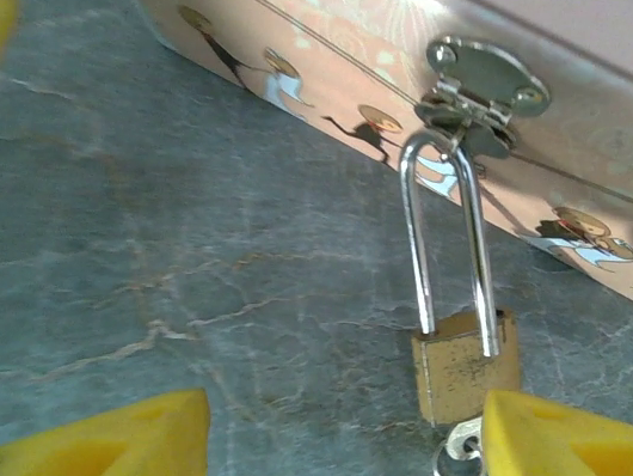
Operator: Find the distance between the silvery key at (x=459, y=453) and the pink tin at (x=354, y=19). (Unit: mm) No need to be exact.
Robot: About 119 mm.
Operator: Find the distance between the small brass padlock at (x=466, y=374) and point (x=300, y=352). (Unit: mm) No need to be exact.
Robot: About 51 mm.
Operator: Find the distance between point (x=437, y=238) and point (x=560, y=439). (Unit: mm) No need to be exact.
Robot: About 87 mm.
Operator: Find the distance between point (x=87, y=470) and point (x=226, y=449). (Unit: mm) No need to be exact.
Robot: About 72 mm.
